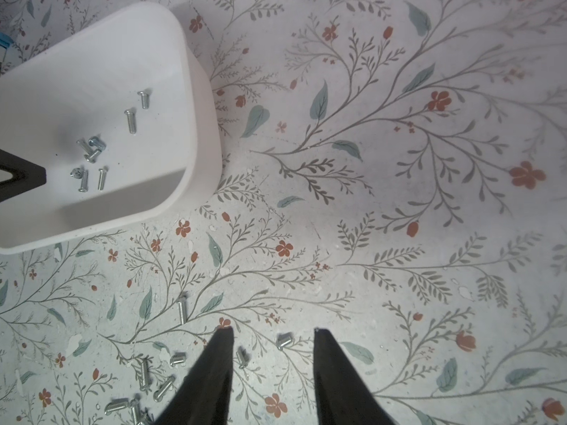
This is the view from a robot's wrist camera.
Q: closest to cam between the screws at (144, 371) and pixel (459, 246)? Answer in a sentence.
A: Pixel (459, 246) sits closer.
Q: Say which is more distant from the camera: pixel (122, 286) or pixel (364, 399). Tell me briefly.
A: Pixel (122, 286), by depth.
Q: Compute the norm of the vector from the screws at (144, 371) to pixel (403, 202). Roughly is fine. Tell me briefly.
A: Estimated: 28 centimetres.
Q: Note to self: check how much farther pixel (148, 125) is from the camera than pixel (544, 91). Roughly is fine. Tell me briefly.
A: 7 centimetres more distance.
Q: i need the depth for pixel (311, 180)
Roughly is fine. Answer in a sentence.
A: It's 21 centimetres away.
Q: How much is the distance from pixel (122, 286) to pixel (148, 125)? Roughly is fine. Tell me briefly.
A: Approximately 16 centimetres.
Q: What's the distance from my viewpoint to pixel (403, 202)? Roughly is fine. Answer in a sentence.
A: The camera is 19 centimetres from pixel (403, 202).
